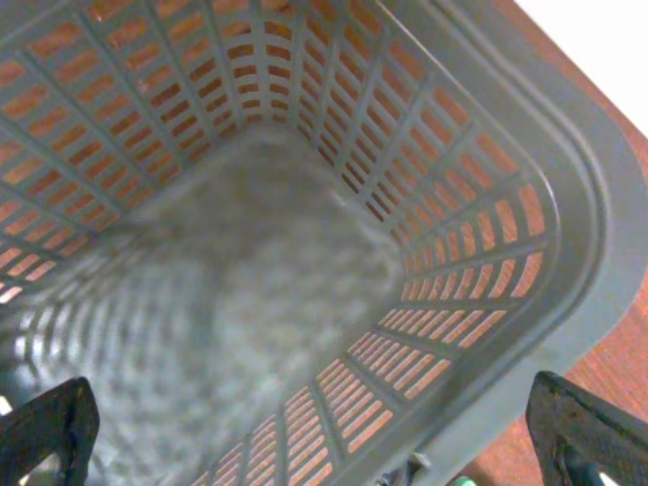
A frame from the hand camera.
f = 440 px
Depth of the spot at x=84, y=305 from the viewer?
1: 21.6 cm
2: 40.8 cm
2: 40.8 cm
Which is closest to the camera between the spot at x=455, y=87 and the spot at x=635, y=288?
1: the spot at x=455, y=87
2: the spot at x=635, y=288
2: the spot at x=635, y=288
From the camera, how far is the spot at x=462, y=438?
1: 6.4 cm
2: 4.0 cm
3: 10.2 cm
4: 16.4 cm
4: 16.4 cm
